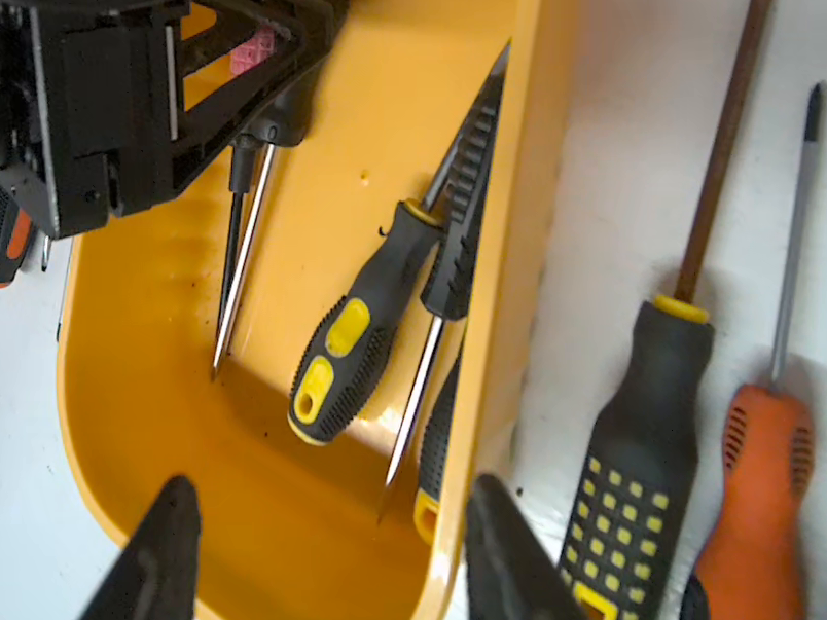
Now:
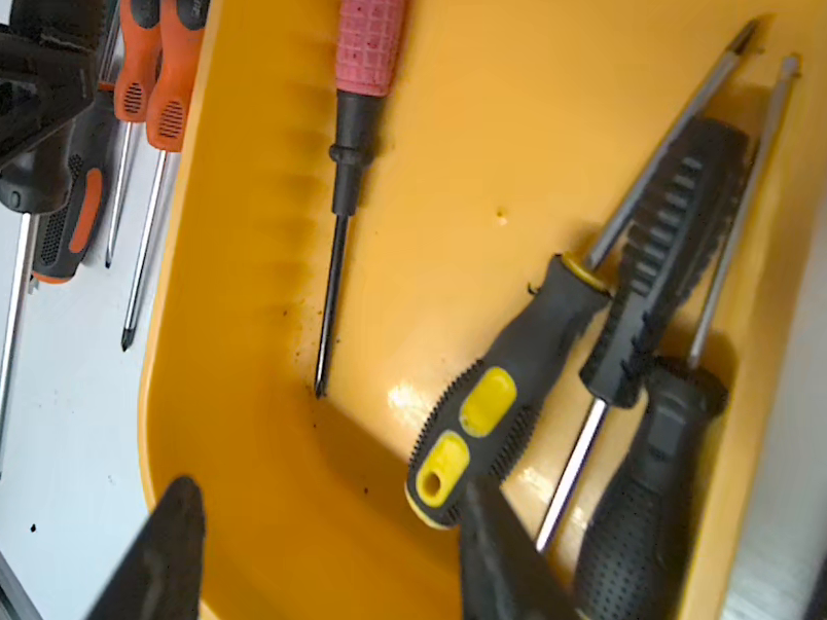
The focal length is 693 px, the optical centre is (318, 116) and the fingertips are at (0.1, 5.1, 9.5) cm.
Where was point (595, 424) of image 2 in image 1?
[435, 337]
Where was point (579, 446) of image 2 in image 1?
[424, 358]
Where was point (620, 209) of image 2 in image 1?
[447, 158]
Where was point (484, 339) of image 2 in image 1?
[347, 279]
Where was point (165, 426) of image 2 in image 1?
[81, 392]
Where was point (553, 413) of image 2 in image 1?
[406, 335]
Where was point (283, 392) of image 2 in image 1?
[193, 355]
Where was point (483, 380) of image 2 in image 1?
[345, 311]
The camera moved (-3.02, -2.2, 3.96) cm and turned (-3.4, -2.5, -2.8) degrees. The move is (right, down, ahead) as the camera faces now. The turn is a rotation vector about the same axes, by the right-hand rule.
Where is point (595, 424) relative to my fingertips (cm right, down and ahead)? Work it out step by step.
In image 1: (435, 337)
Lens distortion: small
Corrected for the turn = (435, 337) rotated by (3.4, 2.5, 2.8) degrees = (454, 300)
Shift in x = 454 - 595 = -141 px
Pixels from centre = 454 - 318 = 136 px
Depth = (focal length * move right - pixels from centre * move ahead) / shift = (693 * (-3.02) - 136 * 3.96) / (-141) = (-2092.86 - 538.56) / (-141) = -2631.42 / (-141) = 18.7 cm
Right of the camera ≈ 7.5 cm
Down from the camera ≈ 7.8 cm
Offset = (right, down, depth) - fingertips = (7.5, 7.8, 18.7) - (0.1, 5.1, 9.5) = (7.4, 2.7, 9.2) cm
Between the fingers? no
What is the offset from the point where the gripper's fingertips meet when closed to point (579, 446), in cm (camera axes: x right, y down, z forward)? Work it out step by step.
In image 1: (424, 358)
Lens distortion: small
Corrected for the turn = (424, 358) rotated by (3.4, 2.5, 2.8) degrees = (442, 320)
Shift in x = 442 - 579 = -137 px
Pixels from centre = 442 - 318 = 124 px
Depth = (focal length * move right - pixels from centre * move ahead) / shift = (693 * (-3.02) - 124 * 3.96) / (-137) = (-2092.86 - 491.04) / (-137) = -2583.9 / (-137) = 18.9 cm
Right of the camera ≈ 7.1 cm
Down from the camera ≈ 8.4 cm
Offset = (right, down, depth) - fingertips = (7.1, 8.4, 18.9) - (0.1, 5.1, 9.5) = (7.0, 3.3, 9.4) cm
Between the fingers? no
